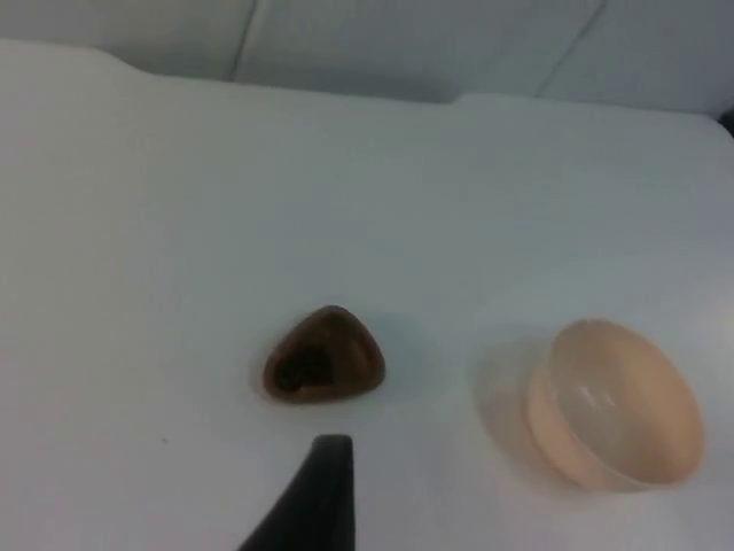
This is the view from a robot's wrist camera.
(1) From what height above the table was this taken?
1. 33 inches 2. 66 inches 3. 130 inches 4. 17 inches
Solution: 4. 17 inches
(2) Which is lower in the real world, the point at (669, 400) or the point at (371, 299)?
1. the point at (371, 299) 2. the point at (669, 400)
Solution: 1. the point at (371, 299)
